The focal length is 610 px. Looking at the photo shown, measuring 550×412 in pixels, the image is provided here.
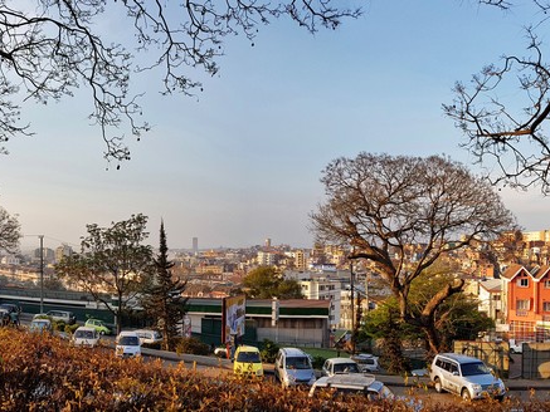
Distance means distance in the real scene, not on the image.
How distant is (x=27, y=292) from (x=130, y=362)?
55.2 meters

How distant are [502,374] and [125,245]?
67.1ft

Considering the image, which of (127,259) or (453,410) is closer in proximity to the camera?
(453,410)

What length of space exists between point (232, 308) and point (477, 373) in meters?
11.6

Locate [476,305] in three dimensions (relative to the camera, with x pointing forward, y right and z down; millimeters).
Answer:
(35407, 11962, 5942)

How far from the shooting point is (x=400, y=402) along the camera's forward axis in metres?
4.32

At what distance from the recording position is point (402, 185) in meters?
20.2

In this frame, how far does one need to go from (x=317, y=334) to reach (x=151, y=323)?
10.1 m

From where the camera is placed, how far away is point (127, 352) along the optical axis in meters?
20.0

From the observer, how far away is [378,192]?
67.5 ft

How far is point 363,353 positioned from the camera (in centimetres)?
2996

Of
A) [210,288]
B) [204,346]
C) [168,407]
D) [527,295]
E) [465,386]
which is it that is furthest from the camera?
[210,288]

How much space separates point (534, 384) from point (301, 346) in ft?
67.8

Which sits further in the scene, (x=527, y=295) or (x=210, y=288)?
(x=210, y=288)

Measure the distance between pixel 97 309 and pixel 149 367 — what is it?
4151 cm

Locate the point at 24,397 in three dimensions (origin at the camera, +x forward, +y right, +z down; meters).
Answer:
(4.57, -1.79, 1.38)

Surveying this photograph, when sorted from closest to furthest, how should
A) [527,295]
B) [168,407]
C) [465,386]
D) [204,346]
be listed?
[168,407] < [465,386] < [204,346] < [527,295]

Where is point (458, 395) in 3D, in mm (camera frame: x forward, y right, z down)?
(14553, 4476, 4612)

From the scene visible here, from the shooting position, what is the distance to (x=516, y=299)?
4717cm

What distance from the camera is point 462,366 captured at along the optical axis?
49.5ft

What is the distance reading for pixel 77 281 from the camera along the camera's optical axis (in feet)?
112

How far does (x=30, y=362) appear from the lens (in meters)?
5.29

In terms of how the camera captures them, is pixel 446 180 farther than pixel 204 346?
No
